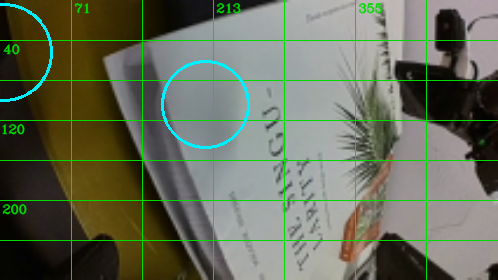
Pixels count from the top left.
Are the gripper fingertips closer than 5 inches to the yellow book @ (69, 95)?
Yep
